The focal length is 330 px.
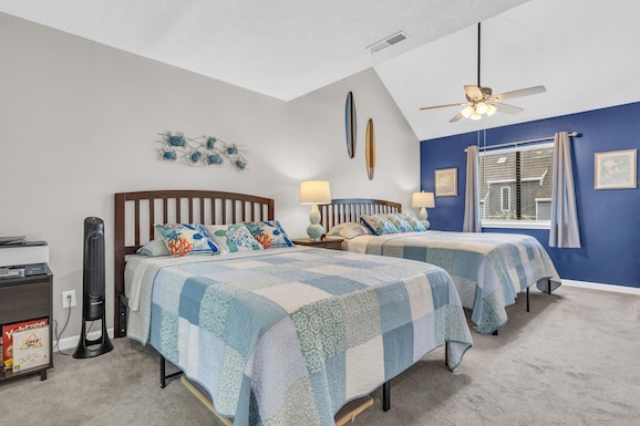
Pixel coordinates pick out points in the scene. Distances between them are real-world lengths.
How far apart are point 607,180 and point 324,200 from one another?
360cm

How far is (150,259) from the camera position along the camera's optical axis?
2.36 meters

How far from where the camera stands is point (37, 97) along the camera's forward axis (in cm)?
234

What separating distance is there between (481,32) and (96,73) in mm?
4077

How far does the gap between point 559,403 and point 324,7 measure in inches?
105

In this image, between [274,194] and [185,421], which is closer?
[185,421]

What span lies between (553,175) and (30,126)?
226 inches

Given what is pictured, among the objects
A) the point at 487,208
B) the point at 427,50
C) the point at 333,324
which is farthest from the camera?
the point at 487,208

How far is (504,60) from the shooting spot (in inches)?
166

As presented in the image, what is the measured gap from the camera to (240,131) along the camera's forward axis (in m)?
3.48

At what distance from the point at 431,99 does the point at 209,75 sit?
3522mm

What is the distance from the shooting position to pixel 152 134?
2.88 meters

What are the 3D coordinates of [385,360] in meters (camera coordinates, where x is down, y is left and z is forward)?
(0.70, -0.31, 1.58)

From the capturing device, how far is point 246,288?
1.46 m

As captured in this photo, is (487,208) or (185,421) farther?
(487,208)

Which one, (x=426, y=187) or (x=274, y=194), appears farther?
(x=426, y=187)

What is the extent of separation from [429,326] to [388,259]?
21.5 inches

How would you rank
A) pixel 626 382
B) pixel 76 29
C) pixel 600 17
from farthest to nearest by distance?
pixel 600 17, pixel 76 29, pixel 626 382

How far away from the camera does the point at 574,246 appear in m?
4.45

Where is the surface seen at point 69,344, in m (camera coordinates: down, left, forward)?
(1.00, 1.90, 2.44)

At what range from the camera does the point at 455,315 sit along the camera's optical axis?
2.02m

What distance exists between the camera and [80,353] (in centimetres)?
228

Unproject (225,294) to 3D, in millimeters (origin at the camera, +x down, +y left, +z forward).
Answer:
(354, 410, 1419)
